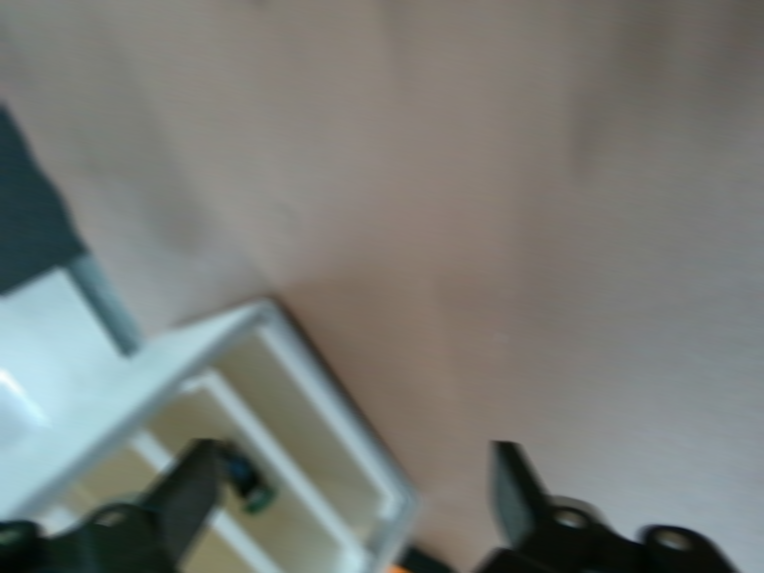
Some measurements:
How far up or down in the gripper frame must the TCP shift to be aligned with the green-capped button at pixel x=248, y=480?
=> Down by 0.172 m
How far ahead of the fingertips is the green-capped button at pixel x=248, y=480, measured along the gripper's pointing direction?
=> About 0.321 m
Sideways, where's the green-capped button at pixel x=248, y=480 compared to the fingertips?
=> Left by 0.139 m
